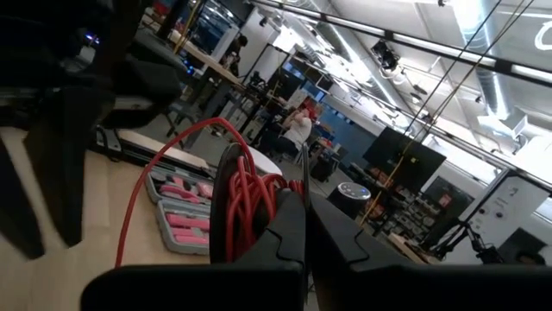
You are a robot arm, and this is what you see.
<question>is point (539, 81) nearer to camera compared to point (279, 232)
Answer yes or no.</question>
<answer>no</answer>
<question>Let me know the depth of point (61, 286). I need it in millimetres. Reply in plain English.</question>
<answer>Along the camera's viewing axis, point (61, 286) is 327 mm out.</answer>
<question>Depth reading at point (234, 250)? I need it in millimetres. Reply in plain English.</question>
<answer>Point (234, 250) sits 112 mm from the camera.</answer>
